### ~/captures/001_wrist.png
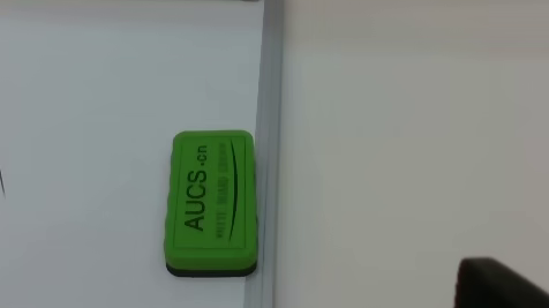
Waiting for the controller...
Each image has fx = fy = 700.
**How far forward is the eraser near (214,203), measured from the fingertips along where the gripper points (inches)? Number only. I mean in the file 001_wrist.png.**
12.1

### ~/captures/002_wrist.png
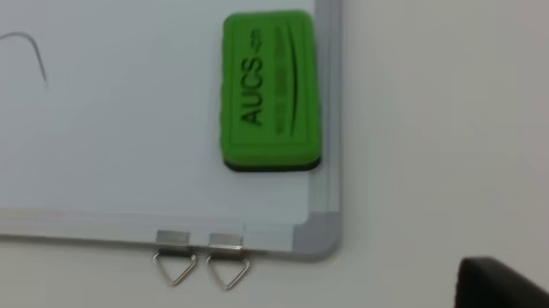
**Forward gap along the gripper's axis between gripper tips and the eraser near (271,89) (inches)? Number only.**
12.1

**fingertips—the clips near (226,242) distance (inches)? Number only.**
11.1

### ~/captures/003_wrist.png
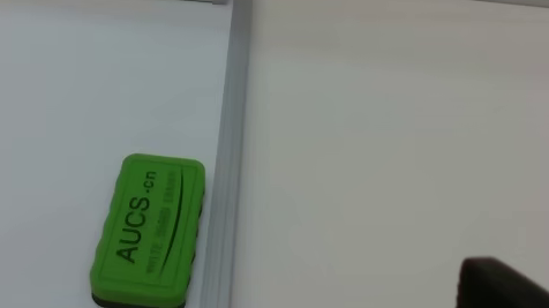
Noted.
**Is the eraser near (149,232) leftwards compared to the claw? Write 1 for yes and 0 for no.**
1

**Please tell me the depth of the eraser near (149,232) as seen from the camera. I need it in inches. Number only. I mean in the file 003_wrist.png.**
17.6

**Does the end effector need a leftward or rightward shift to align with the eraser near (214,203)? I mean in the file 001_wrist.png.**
right

